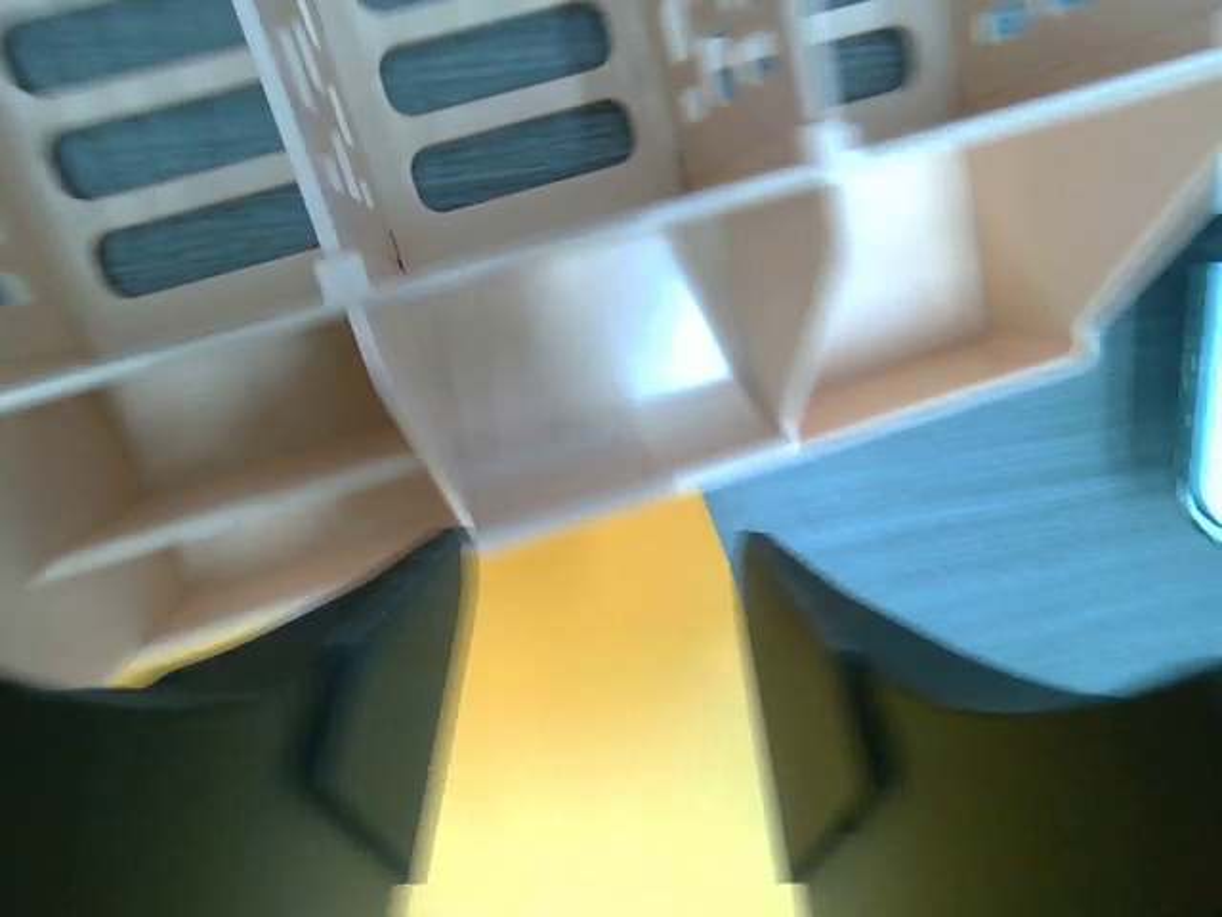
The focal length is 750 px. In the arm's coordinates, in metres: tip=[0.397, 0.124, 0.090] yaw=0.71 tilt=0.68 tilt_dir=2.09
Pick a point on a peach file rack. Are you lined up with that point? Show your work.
Peach file rack: at (808, 268)
Going straight down, the gripper lands at: (583, 507)
Error right in the picture ≈ 0.043 m
Error up in the picture ≈ 0.054 m
Picture right, in the arm's axes = (cos(yaw), sin(yaw)) = (cos(0.71), sin(0.71)) = (0.758, 0.652)
Picture up, in the arm's axes = (-sin(yaw), cos(yaw)) = (-0.652, 0.758)
Move = error right × picture right + error up × picture up = 0.043 × (0.758, 0.652) + 0.054 × (-0.652, 0.758) = (-0.003, 0.069) m
Target = tip + move = (0.397, 0.124) + (-0.003, 0.069) = (0.394, 0.193) m
Distance to move = √((-0.003)² + 0.069²) = 0.069 m
Lined up (within 0.02 m)? 0.069 ≥ 0.02, so no
